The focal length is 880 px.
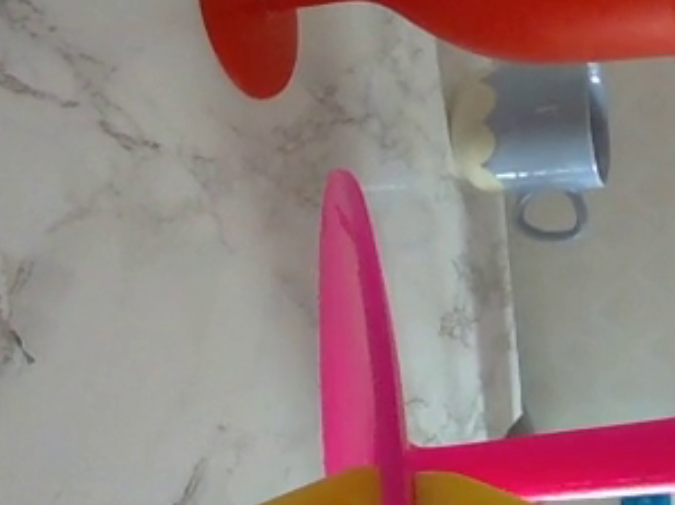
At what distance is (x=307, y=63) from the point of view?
0.40 meters

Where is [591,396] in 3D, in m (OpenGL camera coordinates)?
(0.220, -0.125, -0.743)

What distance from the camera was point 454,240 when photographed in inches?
22.89

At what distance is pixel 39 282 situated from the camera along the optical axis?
0.25 m

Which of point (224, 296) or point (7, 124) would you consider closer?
point (7, 124)

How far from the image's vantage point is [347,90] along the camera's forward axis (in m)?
0.44

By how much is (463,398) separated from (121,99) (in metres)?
0.36

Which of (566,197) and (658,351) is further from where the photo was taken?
(658,351)

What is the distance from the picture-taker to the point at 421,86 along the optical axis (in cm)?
54.1

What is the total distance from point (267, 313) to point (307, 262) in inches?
1.68

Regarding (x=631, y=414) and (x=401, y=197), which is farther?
(x=631, y=414)

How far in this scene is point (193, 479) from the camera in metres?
0.30

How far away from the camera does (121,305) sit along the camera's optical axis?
10.89 inches

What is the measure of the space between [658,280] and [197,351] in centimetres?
50.6

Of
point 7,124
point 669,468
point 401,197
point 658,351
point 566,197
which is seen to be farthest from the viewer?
point 658,351

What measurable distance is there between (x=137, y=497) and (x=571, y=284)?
0.53 meters

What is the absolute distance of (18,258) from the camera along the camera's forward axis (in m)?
0.24

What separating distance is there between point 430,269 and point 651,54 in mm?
259

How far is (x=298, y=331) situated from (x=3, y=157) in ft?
0.56

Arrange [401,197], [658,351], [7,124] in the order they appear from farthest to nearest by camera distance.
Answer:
[658,351]
[401,197]
[7,124]

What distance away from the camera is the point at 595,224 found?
2.377 ft

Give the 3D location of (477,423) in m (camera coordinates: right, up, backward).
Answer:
(0.096, -0.117, -0.596)

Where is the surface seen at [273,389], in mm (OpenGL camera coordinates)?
(-25, -55, -356)
